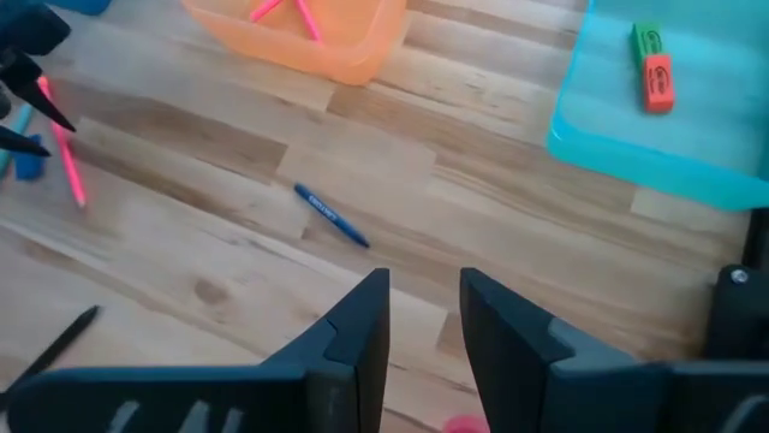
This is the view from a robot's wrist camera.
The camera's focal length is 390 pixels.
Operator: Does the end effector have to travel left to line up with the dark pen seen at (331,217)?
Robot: Yes.
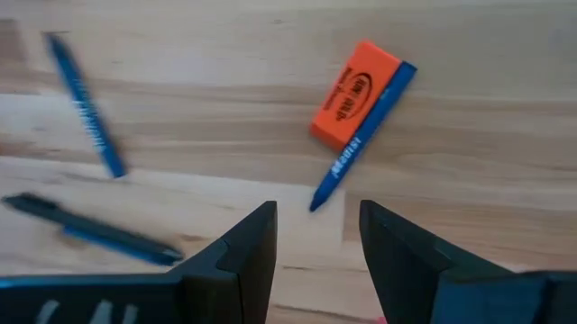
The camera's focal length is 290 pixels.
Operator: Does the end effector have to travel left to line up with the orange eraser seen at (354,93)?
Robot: No.
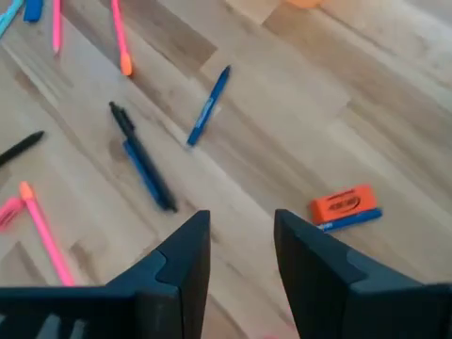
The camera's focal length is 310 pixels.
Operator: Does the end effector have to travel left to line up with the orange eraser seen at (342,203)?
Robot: No.
